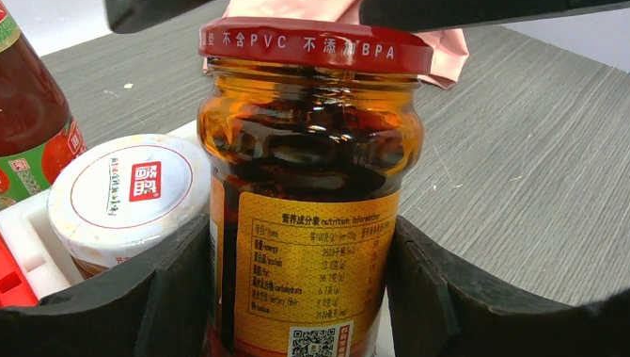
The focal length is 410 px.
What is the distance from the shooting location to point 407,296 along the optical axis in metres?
0.110

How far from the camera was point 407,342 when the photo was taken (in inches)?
4.31

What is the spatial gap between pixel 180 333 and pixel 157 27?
16.79 inches

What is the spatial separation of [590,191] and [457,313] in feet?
0.949

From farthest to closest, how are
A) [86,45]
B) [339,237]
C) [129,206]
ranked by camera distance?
[86,45], [129,206], [339,237]

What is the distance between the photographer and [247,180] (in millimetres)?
99

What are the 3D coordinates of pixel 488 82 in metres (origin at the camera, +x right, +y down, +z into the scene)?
(0.170, -0.094, 0.402)

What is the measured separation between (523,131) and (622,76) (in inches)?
6.78

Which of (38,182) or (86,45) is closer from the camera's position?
(38,182)

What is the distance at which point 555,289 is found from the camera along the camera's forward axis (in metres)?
0.244

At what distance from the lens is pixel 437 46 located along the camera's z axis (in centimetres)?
41.1

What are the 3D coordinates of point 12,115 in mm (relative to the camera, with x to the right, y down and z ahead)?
(-134, -28, 174)

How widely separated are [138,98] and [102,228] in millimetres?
249

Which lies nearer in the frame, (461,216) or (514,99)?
(461,216)

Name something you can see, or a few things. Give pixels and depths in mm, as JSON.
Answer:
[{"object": "squat red-lidded dark jar", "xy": [310, 184], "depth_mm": 95}]

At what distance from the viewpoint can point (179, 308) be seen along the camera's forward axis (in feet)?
0.331

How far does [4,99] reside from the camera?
16.9cm

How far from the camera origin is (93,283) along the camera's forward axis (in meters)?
0.082
